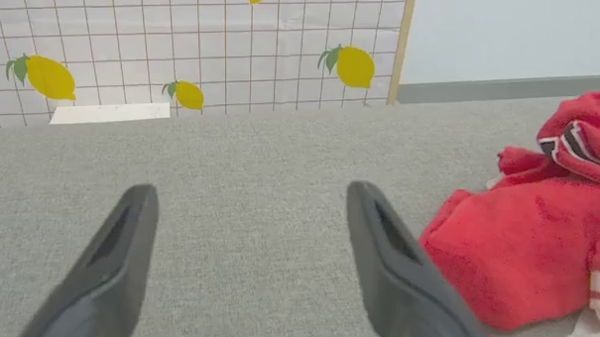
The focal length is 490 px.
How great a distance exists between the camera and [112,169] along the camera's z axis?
0.34m

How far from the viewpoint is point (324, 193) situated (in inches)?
13.08

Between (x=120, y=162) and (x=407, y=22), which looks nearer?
(x=120, y=162)

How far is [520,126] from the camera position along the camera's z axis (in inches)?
18.03

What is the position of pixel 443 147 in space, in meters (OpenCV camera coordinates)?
(0.113, -0.018, 0.405)

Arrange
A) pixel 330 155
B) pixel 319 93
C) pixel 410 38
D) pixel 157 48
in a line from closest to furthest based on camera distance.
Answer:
1. pixel 330 155
2. pixel 157 48
3. pixel 319 93
4. pixel 410 38

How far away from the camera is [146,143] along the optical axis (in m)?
0.38

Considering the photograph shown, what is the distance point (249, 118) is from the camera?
0.44m

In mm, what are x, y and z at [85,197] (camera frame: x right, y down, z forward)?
(-143, 19, 307)

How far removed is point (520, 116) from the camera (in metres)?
0.48

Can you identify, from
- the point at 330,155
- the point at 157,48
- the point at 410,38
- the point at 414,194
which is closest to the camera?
the point at 414,194

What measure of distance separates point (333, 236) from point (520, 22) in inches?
45.53

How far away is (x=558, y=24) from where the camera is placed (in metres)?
1.28

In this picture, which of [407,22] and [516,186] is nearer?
[516,186]

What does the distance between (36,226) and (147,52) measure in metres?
0.65

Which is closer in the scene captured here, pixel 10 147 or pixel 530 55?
pixel 10 147

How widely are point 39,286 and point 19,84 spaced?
2.425ft

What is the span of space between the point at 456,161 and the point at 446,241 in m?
0.15

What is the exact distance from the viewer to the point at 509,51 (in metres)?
1.29

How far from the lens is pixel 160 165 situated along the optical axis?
350 millimetres

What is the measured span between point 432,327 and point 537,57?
4.634ft

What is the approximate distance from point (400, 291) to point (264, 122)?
1.171 feet

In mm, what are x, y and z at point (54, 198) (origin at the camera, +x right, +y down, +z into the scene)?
(-163, 20, 304)
